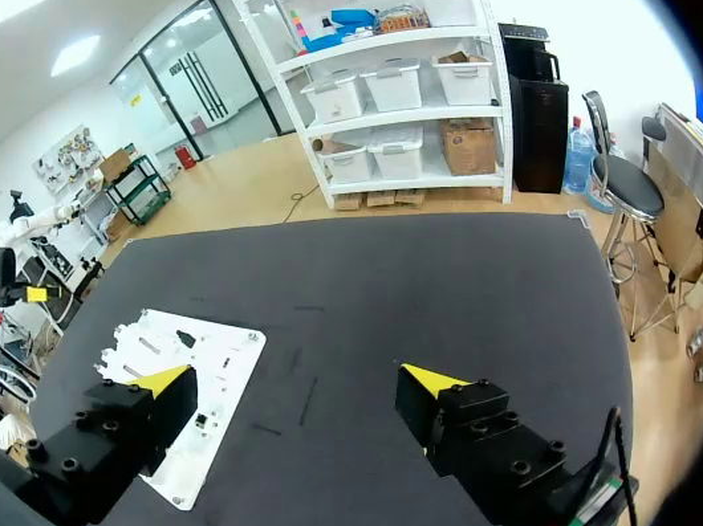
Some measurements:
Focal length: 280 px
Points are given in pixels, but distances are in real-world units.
Estimate the distance that separates pixel (537, 247) and pixel (271, 196).
1948 mm

What's the camera depth reading for pixel (537, 247)?
326 mm

Estimate how far from the lens pixel (537, 210) is.
1268 mm

Need to know the nearer one: pixel (104, 347) or pixel (265, 461).
pixel (265, 461)

From this vantage point, how far off is pixel (219, 53)?
2301 mm

Depth ordering question: pixel (271, 196) in front of pixel (484, 81) relative to the camera?
no

